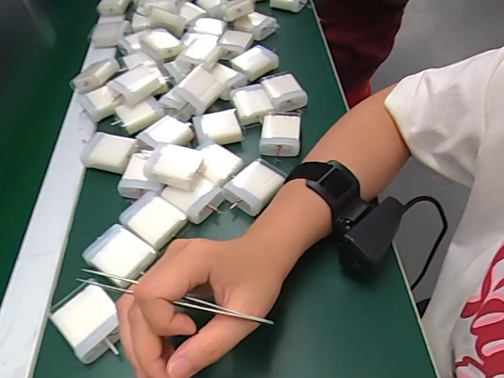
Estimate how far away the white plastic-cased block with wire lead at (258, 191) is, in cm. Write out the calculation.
Endpoints: (271, 164), (230, 209)
Actual span ~ 5.8 cm
Span in the image = sqrt((271 - 230)**2 + (209 - 164)**2) = 61 px
Focal length ~ 400 px
Distance from the camera = focal length * actual span / span in the image = 400 * 5.8 / 61 = 38.0 cm
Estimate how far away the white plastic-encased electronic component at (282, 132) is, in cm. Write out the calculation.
Endpoints: (279, 113), (279, 156)
Actual span ~ 4.7 cm
Span in the image = 156 - 113 = 43 px
Distance from the camera = focal length * actual span / span in the image = 400 * 4.7 / 43 = 43.7 cm
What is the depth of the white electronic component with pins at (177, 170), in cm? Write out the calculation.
Endpoints: (146, 161), (199, 176)
Actual span ~ 5.3 cm
Span in the image = sqrt((199 - 146)**2 + (176 - 161)**2) = 55 px
Distance from the camera = focal length * actual span / span in the image = 400 * 5.3 / 55 = 38.5 cm
